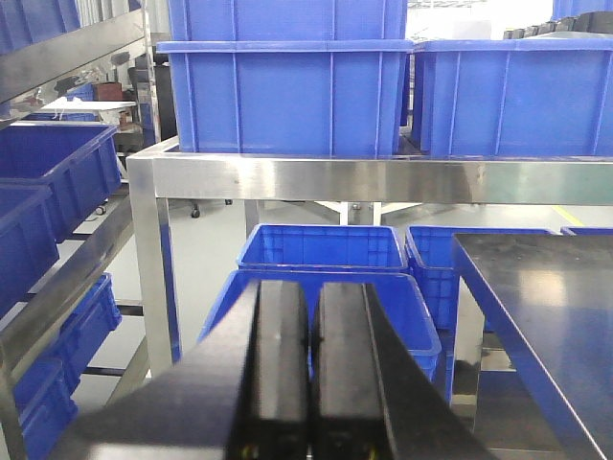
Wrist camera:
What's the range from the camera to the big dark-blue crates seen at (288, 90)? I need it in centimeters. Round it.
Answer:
Its depth is about 67 centimeters.
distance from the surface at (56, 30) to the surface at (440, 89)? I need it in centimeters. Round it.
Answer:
My estimate is 70 centimeters.
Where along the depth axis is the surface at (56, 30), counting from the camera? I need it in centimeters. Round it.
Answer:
The camera is 88 centimeters from the surface at (56, 30).
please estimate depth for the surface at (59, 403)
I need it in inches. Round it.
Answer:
Roughly 44 inches.
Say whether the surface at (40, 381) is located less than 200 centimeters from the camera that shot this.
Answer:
Yes.
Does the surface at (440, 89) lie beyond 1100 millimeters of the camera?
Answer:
No.
